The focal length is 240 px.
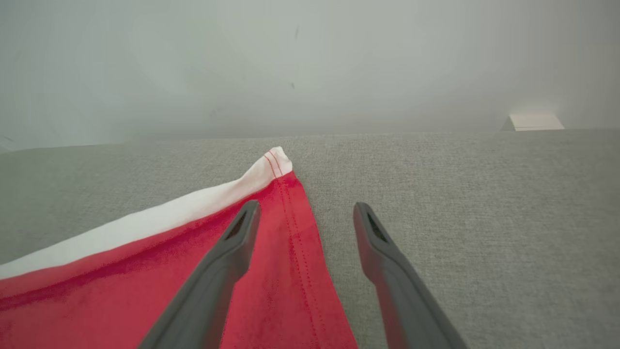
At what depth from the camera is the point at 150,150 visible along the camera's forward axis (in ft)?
0.863

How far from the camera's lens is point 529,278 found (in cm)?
11.4

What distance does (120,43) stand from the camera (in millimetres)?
403

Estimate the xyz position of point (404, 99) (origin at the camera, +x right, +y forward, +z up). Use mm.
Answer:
(171, 426, 169)

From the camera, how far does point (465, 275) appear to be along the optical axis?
0.121 metres

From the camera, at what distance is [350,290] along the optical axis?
0.423 ft

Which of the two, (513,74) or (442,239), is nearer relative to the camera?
(442,239)

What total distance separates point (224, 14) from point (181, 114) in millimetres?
224

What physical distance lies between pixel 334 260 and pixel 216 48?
0.444m

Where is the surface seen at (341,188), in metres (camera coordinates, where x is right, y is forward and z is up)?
(0.023, 0.172, 0.003)

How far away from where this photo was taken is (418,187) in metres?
0.158

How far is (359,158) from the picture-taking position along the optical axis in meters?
0.187

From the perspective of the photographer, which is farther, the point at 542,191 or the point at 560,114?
the point at 560,114

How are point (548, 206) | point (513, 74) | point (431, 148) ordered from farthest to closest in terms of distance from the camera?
point (513, 74) > point (431, 148) > point (548, 206)

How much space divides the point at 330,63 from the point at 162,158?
0.303 m

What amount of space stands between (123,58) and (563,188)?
0.611 meters

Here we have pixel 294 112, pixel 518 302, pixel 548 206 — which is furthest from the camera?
pixel 294 112

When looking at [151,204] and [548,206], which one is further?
[151,204]

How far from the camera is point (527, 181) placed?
14.4 centimetres

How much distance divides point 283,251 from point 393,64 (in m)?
0.366

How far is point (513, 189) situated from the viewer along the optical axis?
143 millimetres

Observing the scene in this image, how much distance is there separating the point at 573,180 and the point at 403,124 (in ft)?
1.179

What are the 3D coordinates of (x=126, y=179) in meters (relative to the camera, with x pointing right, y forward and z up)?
(-0.186, 0.238, 0.013)
